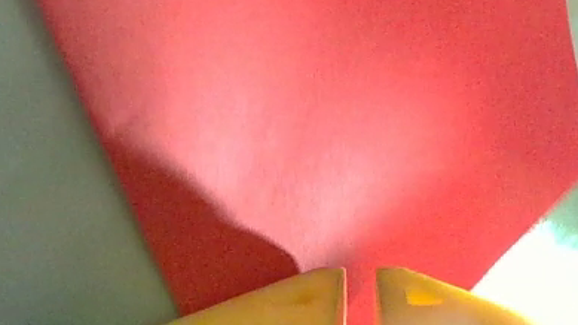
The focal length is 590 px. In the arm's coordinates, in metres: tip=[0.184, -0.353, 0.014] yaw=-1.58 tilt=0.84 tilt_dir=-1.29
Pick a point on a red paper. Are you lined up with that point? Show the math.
Red paper: pixel (323, 20)
Spot straight below the gripper: (348, 254)
Error right in the picture ≈ -0.006 m
Error up in the picture ≈ 0.040 m
Picture right, in the arm's axes = (cos(yaw), sin(yaw)) = (cos(-1.58), sin(-1.58)) = (-0.009, -1.000)
Picture up, in the arm's axes = (-sin(yaw), cos(yaw)) = (1.000, -0.009)
Move = error right * picture right + error up * picture up = -0.006 * (-0.009, -1.000) + 0.040 * (1.000, -0.009) = (0.040, 0.006) m
Target = tip + move = (0.184, -0.353) + (0.040, 0.006) = (0.224, -0.347) m
Length of the move = sqrt(0.040^2 + 0.006^2) = 0.040 m
Lined up (within 0.02 m)? 0.040 >= 0.02, so no
